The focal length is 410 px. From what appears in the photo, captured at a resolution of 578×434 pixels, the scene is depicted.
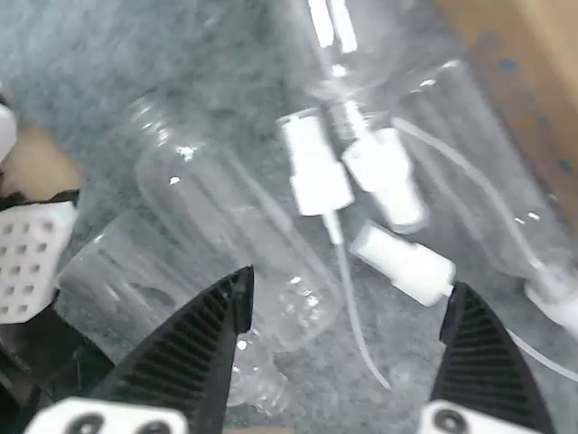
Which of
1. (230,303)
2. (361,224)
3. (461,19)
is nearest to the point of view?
(230,303)

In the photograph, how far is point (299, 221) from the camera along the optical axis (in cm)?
19.2

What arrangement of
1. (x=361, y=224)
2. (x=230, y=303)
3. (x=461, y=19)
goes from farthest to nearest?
(x=361, y=224) > (x=461, y=19) > (x=230, y=303)

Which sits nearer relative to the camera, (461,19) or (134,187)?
(461,19)

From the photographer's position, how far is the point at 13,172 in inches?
7.55

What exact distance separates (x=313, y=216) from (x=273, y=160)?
0.106 ft

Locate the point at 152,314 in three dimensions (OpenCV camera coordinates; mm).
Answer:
(-74, 49, 207)

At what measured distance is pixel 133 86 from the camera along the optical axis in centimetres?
18.6

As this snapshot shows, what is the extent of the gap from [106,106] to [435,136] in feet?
0.496

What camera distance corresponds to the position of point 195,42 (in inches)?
7.15

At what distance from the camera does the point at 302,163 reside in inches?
6.76

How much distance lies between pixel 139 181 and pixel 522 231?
0.179 meters

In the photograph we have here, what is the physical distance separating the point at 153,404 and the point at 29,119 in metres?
0.165

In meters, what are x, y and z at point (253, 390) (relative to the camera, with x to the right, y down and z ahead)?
(-0.023, 0.091, 0.215)

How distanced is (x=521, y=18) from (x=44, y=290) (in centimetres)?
22.4

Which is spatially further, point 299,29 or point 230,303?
point 299,29

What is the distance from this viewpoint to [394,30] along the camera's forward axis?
0.583 ft

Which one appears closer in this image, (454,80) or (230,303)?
(230,303)

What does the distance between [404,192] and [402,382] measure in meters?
0.104

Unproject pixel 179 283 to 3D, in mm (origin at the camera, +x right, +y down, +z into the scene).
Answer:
(-59, 33, 203)

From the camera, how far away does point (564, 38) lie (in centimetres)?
13.1

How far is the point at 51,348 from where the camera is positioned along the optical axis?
21.1 cm

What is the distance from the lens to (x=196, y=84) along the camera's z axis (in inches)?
7.28
